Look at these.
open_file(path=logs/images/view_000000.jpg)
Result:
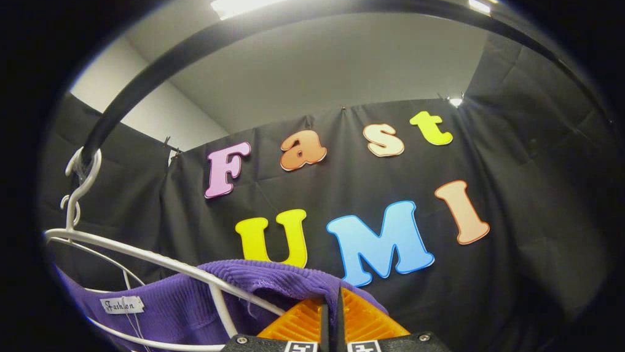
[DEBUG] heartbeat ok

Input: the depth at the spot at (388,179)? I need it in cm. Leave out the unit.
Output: 73.7
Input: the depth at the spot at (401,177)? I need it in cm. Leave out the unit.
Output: 73.1
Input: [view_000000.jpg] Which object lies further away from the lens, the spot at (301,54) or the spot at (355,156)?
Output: spot at (301,54)
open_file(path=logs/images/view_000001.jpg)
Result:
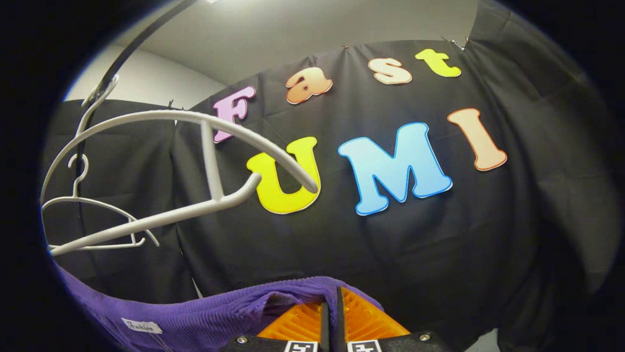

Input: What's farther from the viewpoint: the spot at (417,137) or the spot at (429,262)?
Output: spot at (417,137)
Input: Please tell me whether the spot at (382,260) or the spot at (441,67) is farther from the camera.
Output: spot at (441,67)
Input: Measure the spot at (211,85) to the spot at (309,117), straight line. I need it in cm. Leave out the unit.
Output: 239.6
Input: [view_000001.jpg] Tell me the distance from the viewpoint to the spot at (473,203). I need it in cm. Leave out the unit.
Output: 48.1
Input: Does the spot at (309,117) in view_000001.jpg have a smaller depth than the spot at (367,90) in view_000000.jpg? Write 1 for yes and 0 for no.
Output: 1
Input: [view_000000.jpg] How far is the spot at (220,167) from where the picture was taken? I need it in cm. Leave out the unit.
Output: 96.7
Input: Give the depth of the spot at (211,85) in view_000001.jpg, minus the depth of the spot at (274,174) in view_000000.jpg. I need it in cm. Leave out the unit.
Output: 134.9
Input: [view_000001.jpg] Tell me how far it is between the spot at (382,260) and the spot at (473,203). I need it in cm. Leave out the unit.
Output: 38.0
